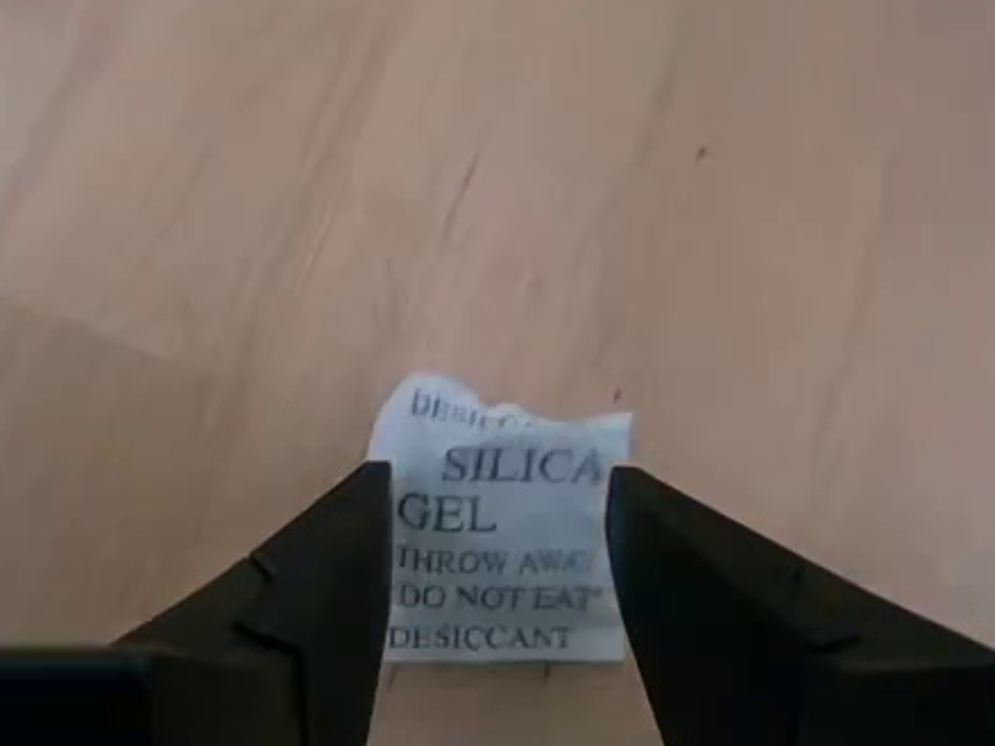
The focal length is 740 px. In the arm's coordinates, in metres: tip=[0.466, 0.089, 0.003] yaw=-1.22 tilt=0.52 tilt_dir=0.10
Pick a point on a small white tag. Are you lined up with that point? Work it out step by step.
Small white tag: pixel (504, 599)
Spot straight below the gripper: (496, 496)
Offset right in the picture: about 0.002 m
Offset up in the picture: about -0.016 m
Picture right, in the arm's axes = (cos(yaw), sin(yaw)) = (cos(-1.22), sin(-1.22)) = (0.344, -0.939)
Picture up, in the arm's axes = (-sin(yaw), cos(yaw)) = (0.939, 0.344)
Move = offset right * picture right + offset up * picture up = 0.002 * (0.344, -0.939) + (-0.016) * (0.939, 0.344) = (-0.014, -0.007) m
Target = tip + move = (0.466, 0.089) + (-0.014, -0.007) = (0.452, 0.082) m
Length of the move = sqrt((-0.014)^2 + (-0.007)^2) = 0.016 m
Lined up (within 0.02 m)? 0.016 < 0.02, so yes
